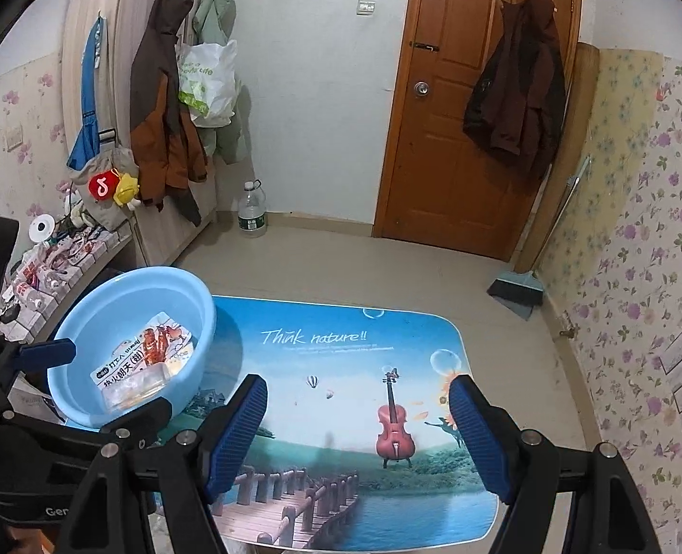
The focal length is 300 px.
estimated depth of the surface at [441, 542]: 0.20 meters
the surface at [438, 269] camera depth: 1.55 meters
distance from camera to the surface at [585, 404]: 0.82 meters
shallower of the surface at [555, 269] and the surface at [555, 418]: the surface at [555, 418]
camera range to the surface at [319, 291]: 1.35 meters
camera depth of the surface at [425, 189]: 1.51 meters
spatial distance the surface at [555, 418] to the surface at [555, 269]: 0.80 meters
